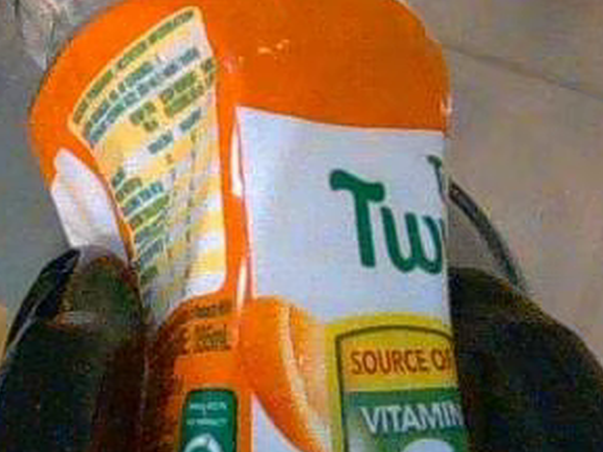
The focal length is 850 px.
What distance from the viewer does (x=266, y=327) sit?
0.247ft

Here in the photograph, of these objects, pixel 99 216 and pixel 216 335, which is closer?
pixel 216 335

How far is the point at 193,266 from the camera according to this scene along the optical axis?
82 millimetres

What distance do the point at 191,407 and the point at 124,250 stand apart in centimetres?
2.7

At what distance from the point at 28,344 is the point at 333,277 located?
28 mm

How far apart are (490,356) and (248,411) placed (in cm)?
2.2

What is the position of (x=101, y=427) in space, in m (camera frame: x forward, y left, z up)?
(0.069, 0.016, -0.017)

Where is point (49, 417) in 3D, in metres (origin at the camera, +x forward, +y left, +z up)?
(0.067, 0.020, -0.016)

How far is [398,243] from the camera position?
0.265 feet

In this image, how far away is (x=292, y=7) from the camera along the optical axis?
0.089m

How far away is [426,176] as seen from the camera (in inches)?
3.42

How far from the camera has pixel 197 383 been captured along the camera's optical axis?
0.251 ft

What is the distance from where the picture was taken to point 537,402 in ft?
0.233

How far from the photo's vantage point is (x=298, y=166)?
0.081 metres

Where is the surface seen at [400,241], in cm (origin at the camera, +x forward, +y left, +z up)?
(8.1, -0.9, -0.2)

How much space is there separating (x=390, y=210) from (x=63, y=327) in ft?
0.107

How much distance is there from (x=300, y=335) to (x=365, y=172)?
1.8cm

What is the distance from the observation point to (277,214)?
0.079 metres

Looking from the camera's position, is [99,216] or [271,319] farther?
[99,216]
